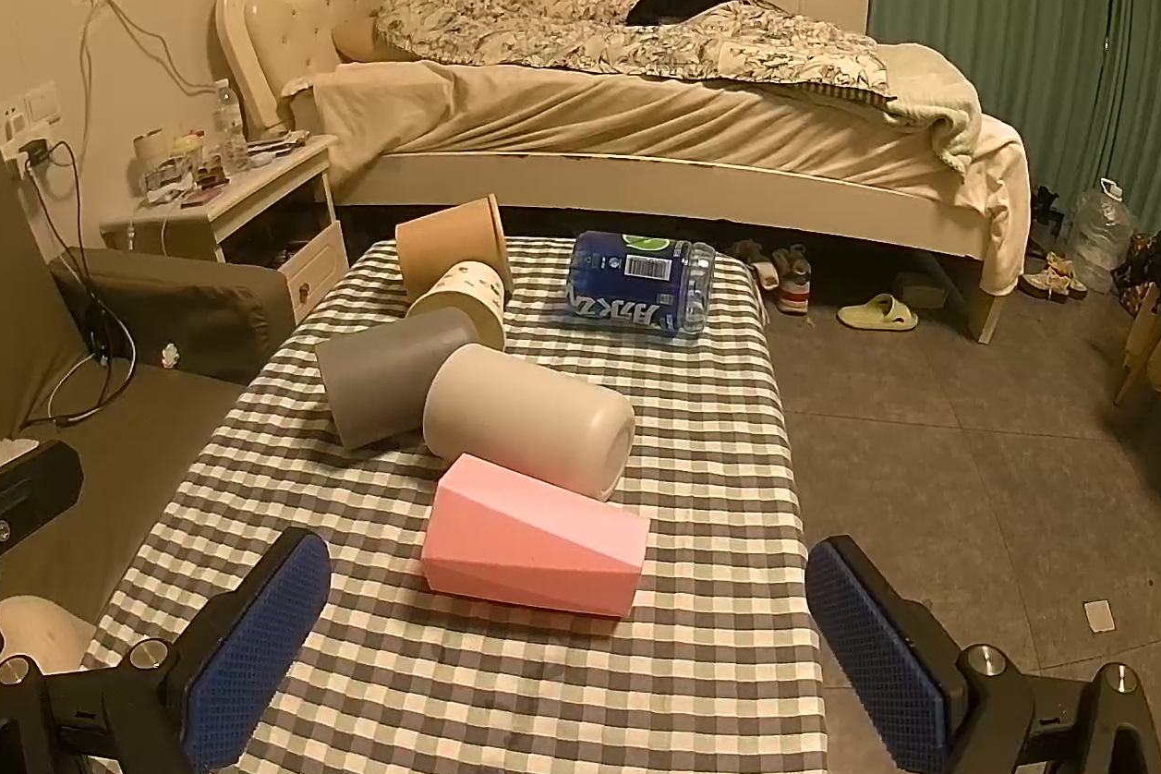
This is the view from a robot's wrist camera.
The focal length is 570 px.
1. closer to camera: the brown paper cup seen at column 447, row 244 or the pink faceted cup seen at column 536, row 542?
The pink faceted cup.
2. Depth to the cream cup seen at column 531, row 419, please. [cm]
29.1 cm.
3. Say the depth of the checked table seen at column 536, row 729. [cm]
21.7 cm.
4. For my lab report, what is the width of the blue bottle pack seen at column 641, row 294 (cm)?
6.9 cm.
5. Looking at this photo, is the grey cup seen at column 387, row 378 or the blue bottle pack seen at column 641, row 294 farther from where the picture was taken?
The blue bottle pack.
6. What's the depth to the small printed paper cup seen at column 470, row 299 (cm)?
37.5 cm.
